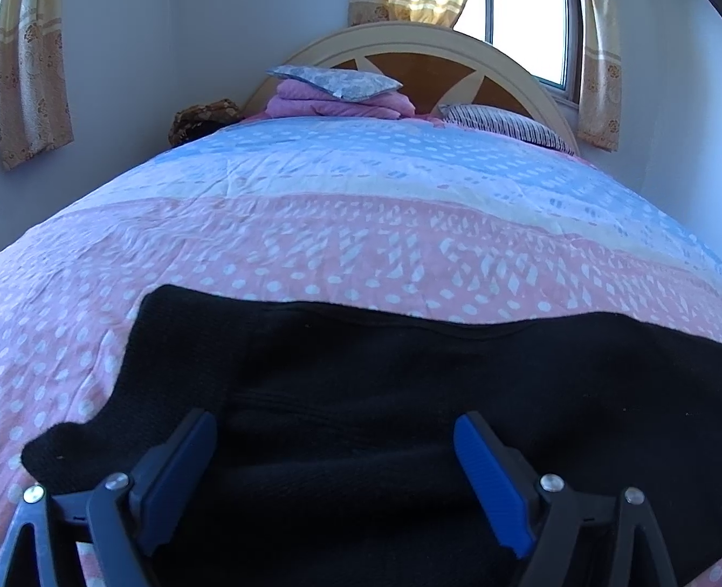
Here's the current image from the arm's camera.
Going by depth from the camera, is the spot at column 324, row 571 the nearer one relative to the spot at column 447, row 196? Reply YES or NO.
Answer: YES.
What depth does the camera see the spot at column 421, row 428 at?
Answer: 10.5 cm.
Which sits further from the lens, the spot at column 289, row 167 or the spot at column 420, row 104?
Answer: The spot at column 420, row 104.
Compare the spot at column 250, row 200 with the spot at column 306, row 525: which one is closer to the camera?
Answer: The spot at column 306, row 525.
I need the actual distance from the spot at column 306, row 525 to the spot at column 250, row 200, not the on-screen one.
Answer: 30.7 cm.
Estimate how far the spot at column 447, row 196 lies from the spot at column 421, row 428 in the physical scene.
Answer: 30.0 cm.
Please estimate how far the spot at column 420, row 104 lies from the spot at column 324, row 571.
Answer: 175.4 cm.
